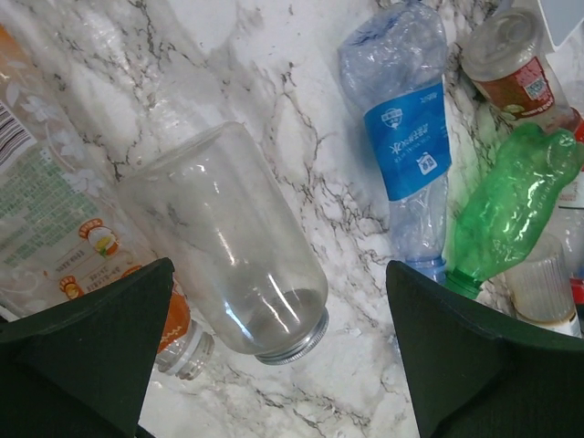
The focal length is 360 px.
Who is nearer to the camera, the point at <381, 206> or the point at <20, 192>? point at <20, 192>
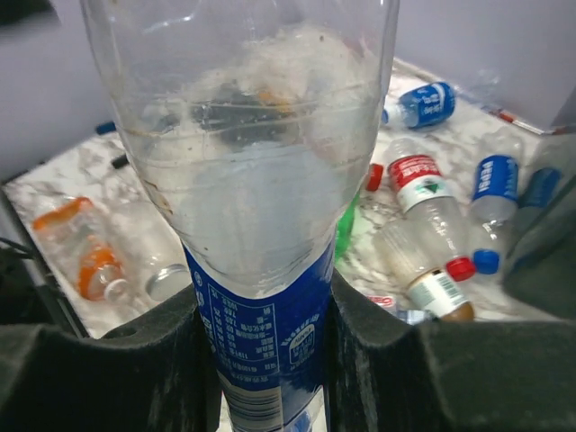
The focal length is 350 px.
Who is nearer to the camera, the point at <386, 203> or the point at <258, 393>? point at <258, 393>
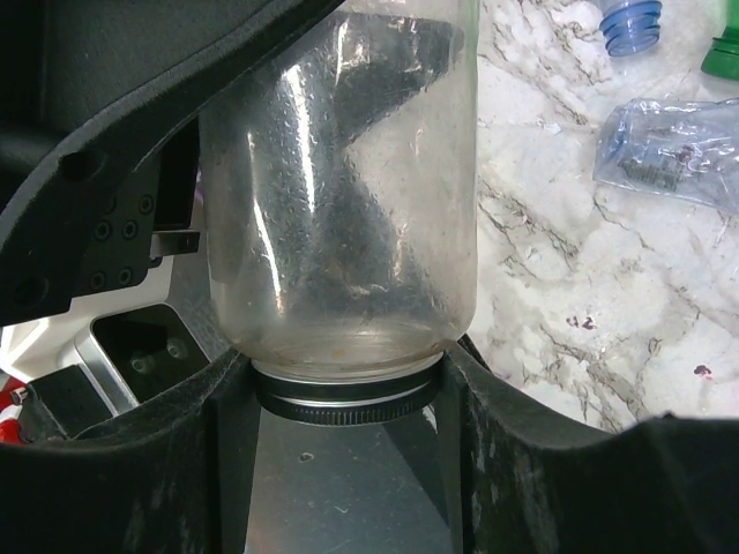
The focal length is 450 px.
Who is nearer to the camera, the point at <329, 517> or the point at <223, 416>? point at <223, 416>
